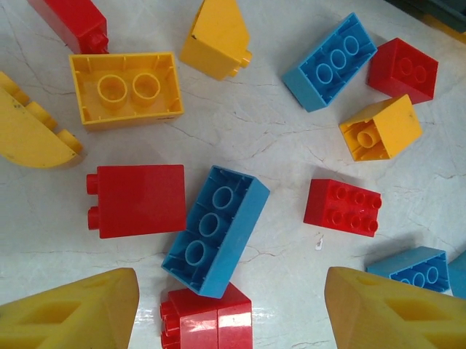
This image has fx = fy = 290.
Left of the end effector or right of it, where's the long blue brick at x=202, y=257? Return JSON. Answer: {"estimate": "left"}
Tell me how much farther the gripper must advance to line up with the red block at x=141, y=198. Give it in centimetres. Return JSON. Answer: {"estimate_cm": 4.4}
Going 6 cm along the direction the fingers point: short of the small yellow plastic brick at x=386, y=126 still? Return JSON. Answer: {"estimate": true}
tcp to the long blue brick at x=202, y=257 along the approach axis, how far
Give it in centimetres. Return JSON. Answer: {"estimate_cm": 4.2}
